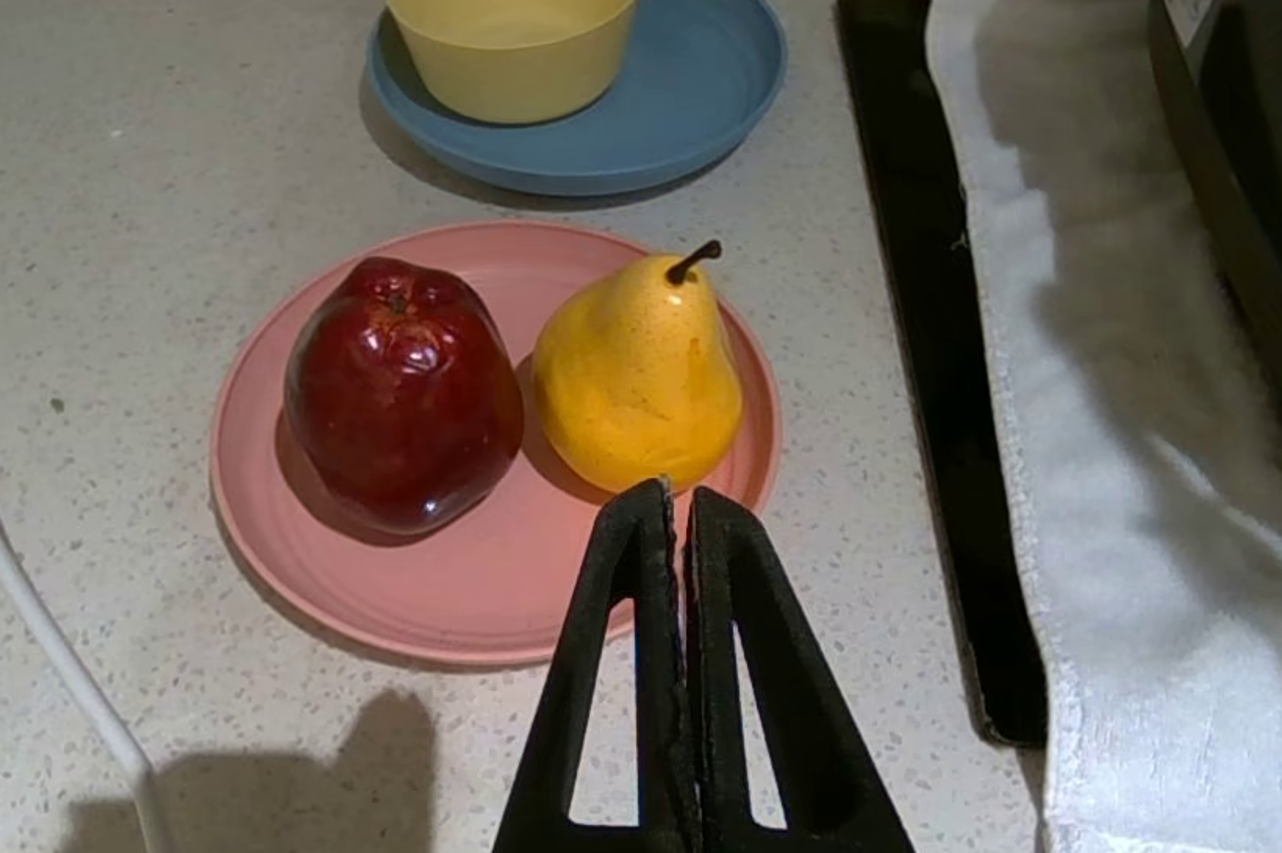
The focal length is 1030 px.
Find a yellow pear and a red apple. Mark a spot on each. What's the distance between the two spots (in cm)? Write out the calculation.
Yellow pear: at (638, 375), depth ≈ 31.4 cm
Red apple: at (401, 397), depth ≈ 29.6 cm
Offset across the image ≈ 7.1 cm
Depth offset = 31.4 - 29.6 = 1.8 cm
Total distance = √(offset across the image² + depth offset²) = √(7.1² + 1.8²) = 7.3 cm
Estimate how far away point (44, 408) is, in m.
0.394
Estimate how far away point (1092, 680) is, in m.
0.322
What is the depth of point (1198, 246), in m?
0.421
